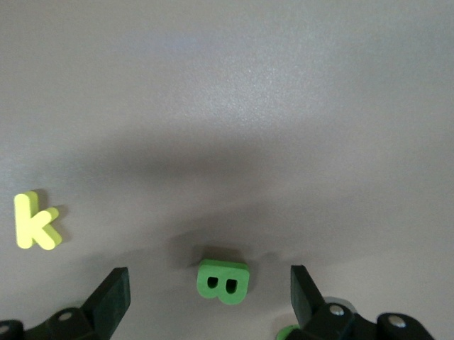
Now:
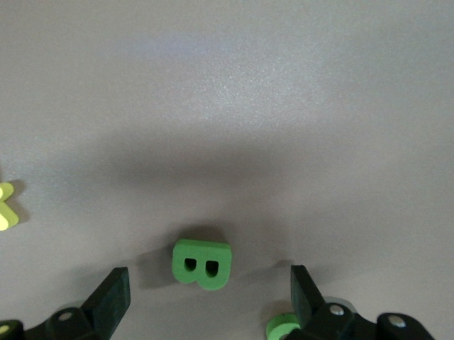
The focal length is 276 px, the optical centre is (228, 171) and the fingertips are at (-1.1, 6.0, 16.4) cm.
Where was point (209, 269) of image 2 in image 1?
[229, 286]
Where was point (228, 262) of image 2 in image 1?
[246, 281]
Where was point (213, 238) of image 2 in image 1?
[230, 254]
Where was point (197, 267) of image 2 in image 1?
[219, 284]
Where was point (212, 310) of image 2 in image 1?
[230, 321]
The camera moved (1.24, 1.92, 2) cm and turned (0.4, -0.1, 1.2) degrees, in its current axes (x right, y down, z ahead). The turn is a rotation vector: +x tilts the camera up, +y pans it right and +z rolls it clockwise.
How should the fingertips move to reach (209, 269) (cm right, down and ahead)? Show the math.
Same point in image 1: (229, 286)
Lens distortion: small
Without the rotation = (229, 286) rotated by (-0.4, 0.1, -1.2) degrees = (232, 288)
Shift in x = 232 - 209 = 23 px
Pixels from centre = 232 - 228 = 4 px
Depth = (focal length * move right - pixels from centre * move ahead) / shift = (276 * 1.24 - 4 * 2) / 23 = (342.24 - 8) / 23 = 334.24 / 23 = 14.5 cm
Right of the camera = (x - centre x) * depth / focal length = (209 - 228) * 14.5 / 276 = -1.0 cm
Down from the camera = (y - centre y) * depth / focal length = (269 - 171) * 14.5 / 276 = 5.1 cm
From the fingertips = (right, down, depth) - fingertips = (-1.0, 5.1, 14.5) - (-1.1, 6.0, 16.4) = (0.1, -0.9, -1.9) cm
Between the fingers? yes
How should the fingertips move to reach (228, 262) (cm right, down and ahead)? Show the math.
Same point in image 1: (246, 281)
Lens distortion: small
Without the rotation = (246, 281) rotated by (-0.4, 0.1, -1.2) degrees = (249, 283)
Shift in x = 249 - 228 = 21 px
Pixels from centre = 249 - 228 = 21 px
Depth = (focal length * move right - pixels from centre * move ahead) / shift = (276 * 1.24 - 21 * 2) / 21 = (342.24 - 42) / 21 = 300.24 / 21 = 14.3 cm
Right of the camera = (x - centre x) * depth / focal length = (228 - 228) * 14.3 / 276 = 0.0 cm
Down from the camera = (y - centre y) * depth / focal length = (262 - 171) * 14.3 / 276 = 4.7 cm
From the fingertips = (right, down, depth) - fingertips = (0.0, 4.7, 14.3) - (-1.1, 6.0, 16.4) = (1.1, -1.3, -2.1) cm
Between the fingers? maybe
